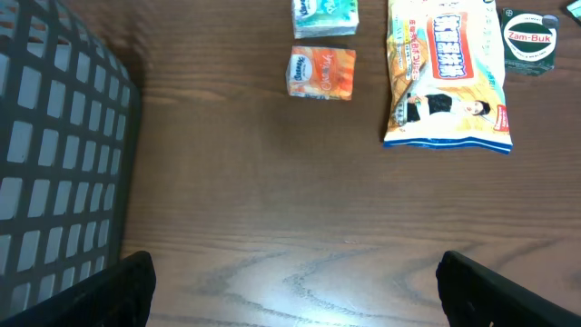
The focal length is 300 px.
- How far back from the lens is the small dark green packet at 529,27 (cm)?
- 32cm
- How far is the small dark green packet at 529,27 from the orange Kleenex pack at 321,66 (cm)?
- 23cm
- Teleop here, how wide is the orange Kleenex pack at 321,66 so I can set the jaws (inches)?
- 3in
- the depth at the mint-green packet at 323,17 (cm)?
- 33cm
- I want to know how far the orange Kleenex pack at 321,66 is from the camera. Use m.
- 0.33m
